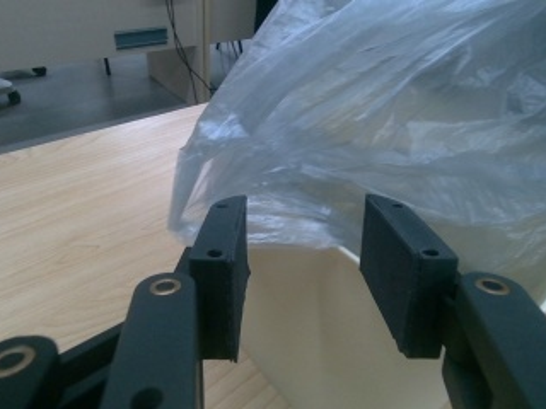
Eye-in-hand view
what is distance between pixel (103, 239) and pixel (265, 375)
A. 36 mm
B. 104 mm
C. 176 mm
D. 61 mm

C. 176 mm

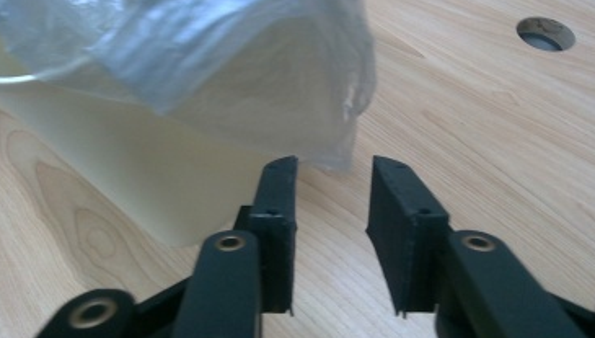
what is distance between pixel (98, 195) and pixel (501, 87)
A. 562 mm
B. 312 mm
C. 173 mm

B. 312 mm

